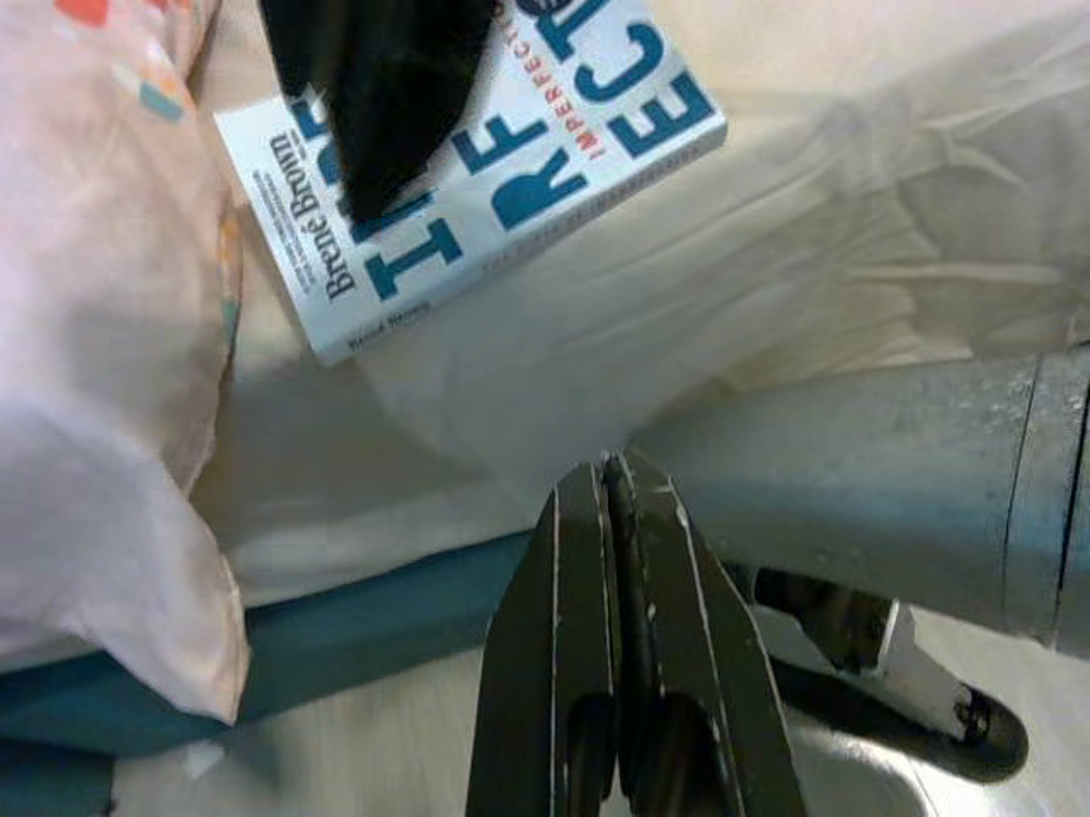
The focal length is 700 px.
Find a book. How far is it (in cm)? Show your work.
Pixel: (588, 109)
Opposite edges: (268, 242), (685, 66)
Size in pixels = √((685 − 268)² + (242 − 66)²) = 453 px
Actual size ≈ 20.3 cm
Depth = focal length × actual size ÷ size in pixels = 700 × 20.3 ÷ 453 = 31.4 cm
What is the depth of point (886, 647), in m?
0.47
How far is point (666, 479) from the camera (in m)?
0.09
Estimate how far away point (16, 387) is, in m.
0.22
